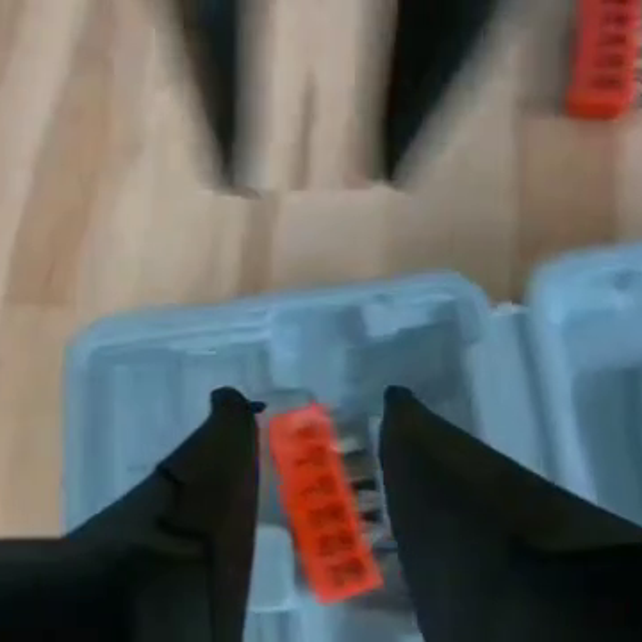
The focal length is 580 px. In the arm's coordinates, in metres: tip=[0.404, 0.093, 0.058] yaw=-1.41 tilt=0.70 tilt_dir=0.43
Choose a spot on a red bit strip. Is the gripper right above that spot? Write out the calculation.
Red bit strip: at (321, 509)
Where the gripper would land: (349, 447)
Error right in the image ≈ -0.008 m
Error up in the image ≈ -0.016 m
Image right, in the arm's axes = (cos(yaw), sin(yaw)) = (cos(-1.41), sin(-1.41)) = (0.160, -0.987)
Image up, in the arm's axes = (-sin(yaw), cos(yaw)) = (0.987, 0.160)
Move = error right × image right + error up × image up = -0.008 × (0.160, -0.987) + (-0.016) × (0.987, 0.160) = (-0.017, 0.005) m
Goal = tip + move = (0.404, 0.093) + (-0.017, 0.005) = (0.387, 0.098) m
Length of the move = √((-0.017)² + 0.005²) = 0.018 m
Lined up (within 0.02 m)? 0.018 < 0.02, so yes
